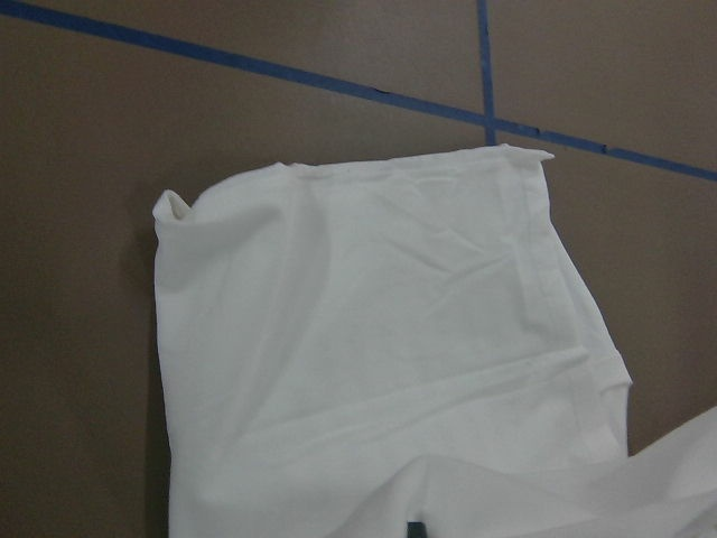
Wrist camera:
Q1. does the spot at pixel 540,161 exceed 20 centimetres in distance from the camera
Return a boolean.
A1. True

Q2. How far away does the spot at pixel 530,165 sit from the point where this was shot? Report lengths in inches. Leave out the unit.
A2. 16.4

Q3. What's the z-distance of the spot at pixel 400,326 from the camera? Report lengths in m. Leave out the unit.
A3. 0.350

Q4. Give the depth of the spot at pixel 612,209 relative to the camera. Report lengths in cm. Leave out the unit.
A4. 45.5

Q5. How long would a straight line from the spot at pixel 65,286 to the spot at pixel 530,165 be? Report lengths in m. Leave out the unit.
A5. 0.338

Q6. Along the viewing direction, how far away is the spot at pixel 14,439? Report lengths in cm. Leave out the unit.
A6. 26.0

